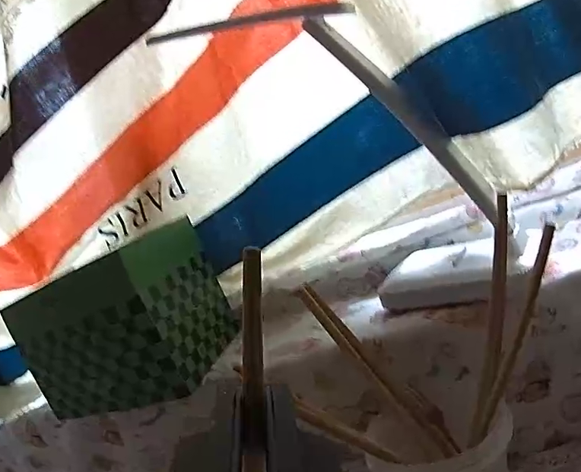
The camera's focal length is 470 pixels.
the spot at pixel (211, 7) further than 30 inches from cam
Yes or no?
no

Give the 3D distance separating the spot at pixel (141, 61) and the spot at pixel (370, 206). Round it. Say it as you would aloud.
eleven inches

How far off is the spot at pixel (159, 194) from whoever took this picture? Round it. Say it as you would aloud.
twenty inches

